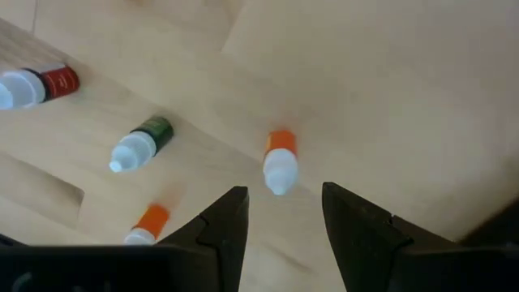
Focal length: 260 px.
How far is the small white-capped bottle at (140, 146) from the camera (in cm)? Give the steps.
True size ≈ 1.7 cm
Endpoints: (130, 133), (150, 159)
Apparent size = √((150 - 130)² + (159 - 133)²) = 33 px
Depth = focal length × true size / apparent size = 260 × 1.7 / 33 = 13.4 cm
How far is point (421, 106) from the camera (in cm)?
14.2
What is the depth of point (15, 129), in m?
0.183
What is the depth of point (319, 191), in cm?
17.4
